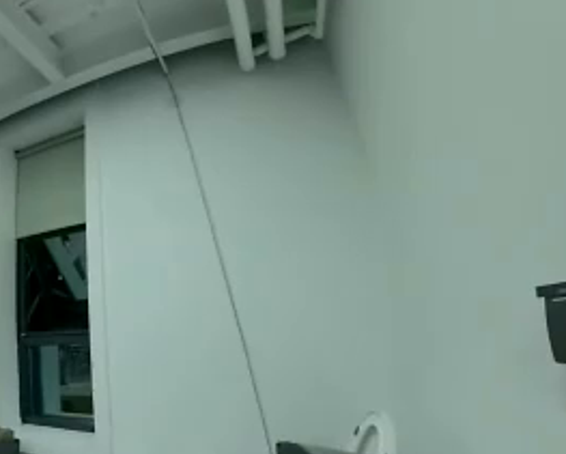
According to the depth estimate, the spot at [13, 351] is one hundred fifty-seven centimetres from the camera.
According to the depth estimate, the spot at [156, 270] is one hundred sixty centimetres from the camera.
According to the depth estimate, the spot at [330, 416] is one hundred forty-four centimetres from the camera.
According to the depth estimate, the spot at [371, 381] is one hundred forty-nine centimetres from the camera.
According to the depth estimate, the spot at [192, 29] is one hundred eighty-two centimetres from the camera.
